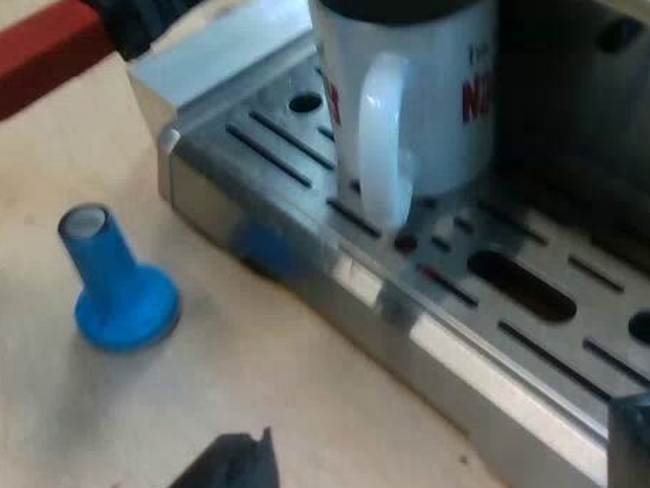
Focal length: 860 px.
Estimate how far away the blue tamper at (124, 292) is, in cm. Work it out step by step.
Real size ~ 7.2 cm
Edges: (107, 208), (136, 348)
Apparent size = sqrt((136 - 107)**2 + (348 - 208)**2) = 143 px
Depth = focal length * real size / apparent size = 860 * 7.2 / 143 = 43.3 cm
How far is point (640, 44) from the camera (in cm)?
35.5
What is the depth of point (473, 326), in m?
0.36
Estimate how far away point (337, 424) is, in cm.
40.3
